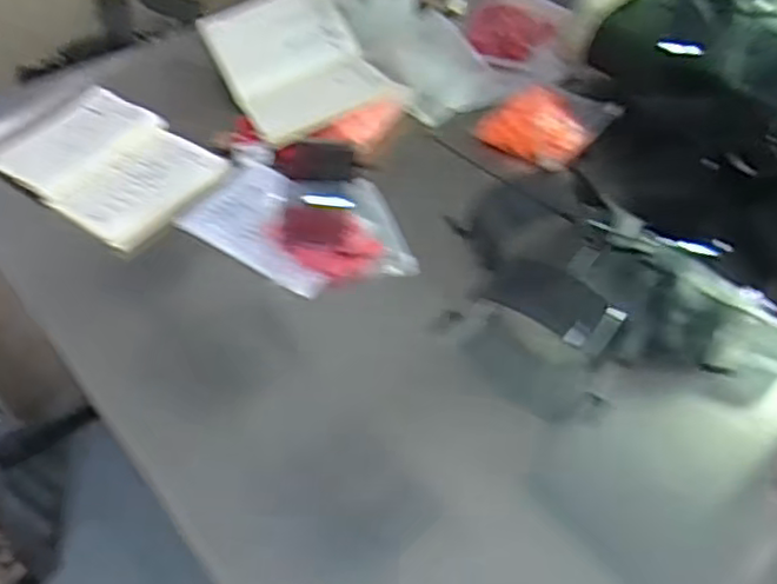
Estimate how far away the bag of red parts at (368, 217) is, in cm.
83.8
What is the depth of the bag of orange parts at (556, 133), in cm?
96.9
